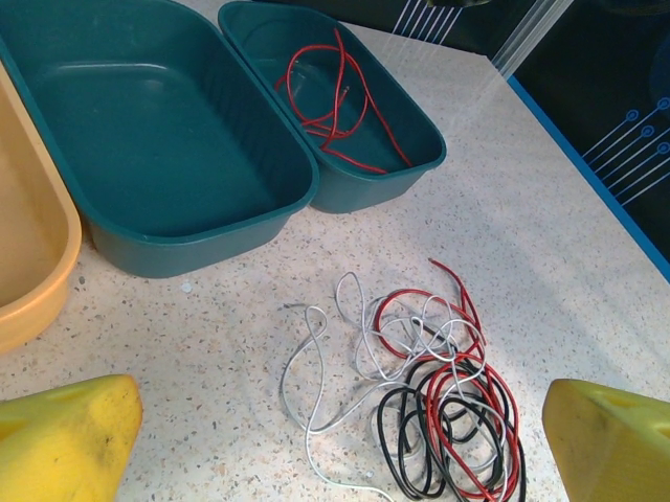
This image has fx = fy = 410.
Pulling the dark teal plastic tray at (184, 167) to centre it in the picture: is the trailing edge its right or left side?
left
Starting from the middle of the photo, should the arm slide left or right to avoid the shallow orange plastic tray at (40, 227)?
right
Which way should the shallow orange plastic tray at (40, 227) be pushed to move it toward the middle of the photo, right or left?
right
